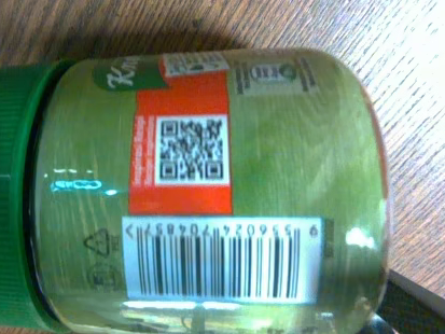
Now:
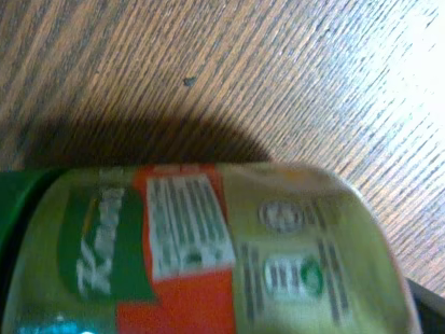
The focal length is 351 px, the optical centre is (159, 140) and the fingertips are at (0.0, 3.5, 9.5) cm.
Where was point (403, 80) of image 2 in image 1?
[385, 19]
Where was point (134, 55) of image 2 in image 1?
out of view
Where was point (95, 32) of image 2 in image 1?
out of view
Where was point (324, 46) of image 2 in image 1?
out of view
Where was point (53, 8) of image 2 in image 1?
out of view
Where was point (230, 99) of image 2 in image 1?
[233, 37]
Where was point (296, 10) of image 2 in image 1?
out of view
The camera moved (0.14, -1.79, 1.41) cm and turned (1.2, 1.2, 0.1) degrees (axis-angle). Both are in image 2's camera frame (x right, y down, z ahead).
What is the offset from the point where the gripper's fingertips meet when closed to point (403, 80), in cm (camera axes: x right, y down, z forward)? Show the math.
Match in image 1: (385, 19)
Lens distortion: small
With the camera's turn undone = (385, 19) rotated by (-1.2, -1.2, -0.1) degrees = (373, 28)
Shift in y = 28 - 80 = -52 px
Pixels from centre = 28 - 140 = -112 px
Depth = (focal length * move down - pixels from centre * move ahead) / shift = (351 * (-1.79) - (-112) * 1.41) / (-52) = (-628.29 - (-157.92)) / (-52) = -470.37 / (-52) = 9.0 cm
Right of the camera = (x - centre x) * depth / focal length = (403 - 159) * 9.0 / 351 = 6.3 cm
Down from the camera = (y - centre y) * depth / focal length = (80 - 140) * 9.0 / 351 = -1.5 cm
Offset = (right, down, depth) - fingertips = (6.3, -1.5, 9.0) - (0.0, 3.5, 9.5) = (6.3, -5.0, -0.5) cm
Is that point where the fingertips would close? no
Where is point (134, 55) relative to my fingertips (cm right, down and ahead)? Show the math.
Match in image 1: out of view, so can't triangulate
Depth ≈ 9.1 cm
Right of the camera = (x - centre x) * depth / focal length = (134 - 159) * 9.1 / 351 = -0.6 cm
Down from the camera = (y - centre y) * depth / focal length = (55 - 140) * 9.1 / 351 = -2.2 cm
Offset = (right, down, depth) - fingertips = (-0.6, -2.2, 9.1) - (0.0, 3.5, 9.5) = (-0.6, -5.7, -0.4) cm
Is that point where the fingertips would close? no
